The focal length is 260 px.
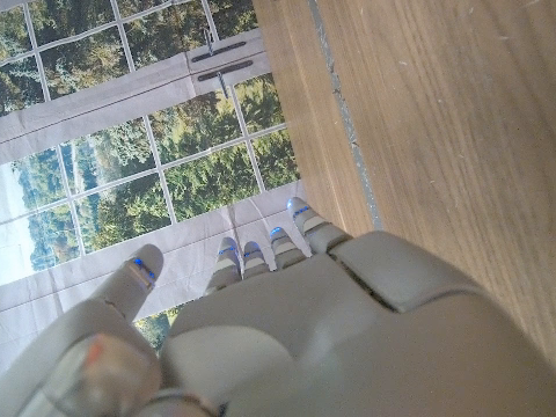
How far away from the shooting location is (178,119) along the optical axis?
542mm

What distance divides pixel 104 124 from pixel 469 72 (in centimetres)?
61.0

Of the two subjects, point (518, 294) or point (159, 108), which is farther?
point (159, 108)

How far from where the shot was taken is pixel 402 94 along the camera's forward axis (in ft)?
0.70

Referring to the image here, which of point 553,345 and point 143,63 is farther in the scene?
point 143,63

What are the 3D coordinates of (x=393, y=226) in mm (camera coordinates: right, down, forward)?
(111, 17, 272)

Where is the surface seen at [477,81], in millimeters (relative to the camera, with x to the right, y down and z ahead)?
(106, -62, 156)

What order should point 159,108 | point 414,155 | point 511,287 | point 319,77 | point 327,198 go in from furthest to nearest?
point 159,108 > point 327,198 > point 319,77 > point 414,155 > point 511,287

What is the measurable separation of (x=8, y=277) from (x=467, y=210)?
0.73 meters

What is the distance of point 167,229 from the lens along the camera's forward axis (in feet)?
1.68

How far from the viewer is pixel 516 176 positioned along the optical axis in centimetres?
15.1

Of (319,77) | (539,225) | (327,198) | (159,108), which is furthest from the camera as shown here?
(159,108)

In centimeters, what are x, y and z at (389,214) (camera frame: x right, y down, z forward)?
(10.8, 0.6, 27.2)

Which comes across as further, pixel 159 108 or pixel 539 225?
pixel 159 108

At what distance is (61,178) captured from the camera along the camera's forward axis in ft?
1.63

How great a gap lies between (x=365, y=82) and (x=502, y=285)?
17.8 cm

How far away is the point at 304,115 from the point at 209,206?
0.25 m

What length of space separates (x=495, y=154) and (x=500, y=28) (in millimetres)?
56

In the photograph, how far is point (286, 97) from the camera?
0.51m

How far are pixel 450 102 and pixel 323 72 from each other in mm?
188

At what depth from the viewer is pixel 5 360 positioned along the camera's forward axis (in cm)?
43.7

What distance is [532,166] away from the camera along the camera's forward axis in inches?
5.59

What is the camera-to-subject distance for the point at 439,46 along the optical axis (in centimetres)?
17.3
